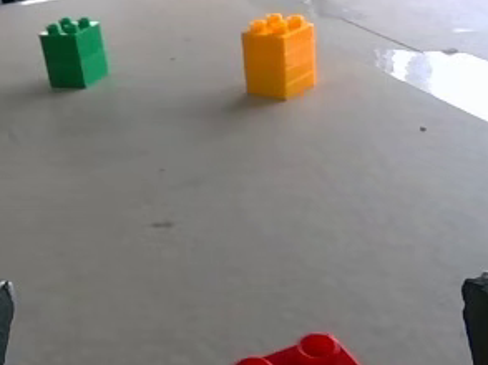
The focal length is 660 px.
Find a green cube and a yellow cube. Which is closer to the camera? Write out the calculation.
Green cube: at (73, 52), depth ≈ 42.4 cm
Yellow cube: at (278, 43), depth ≈ 35.7 cm
Comparison: 35.7 < 42.4
Closer to the camera: yellow cube
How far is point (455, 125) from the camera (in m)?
0.315
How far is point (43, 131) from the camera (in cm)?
38.0
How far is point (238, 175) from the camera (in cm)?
30.0
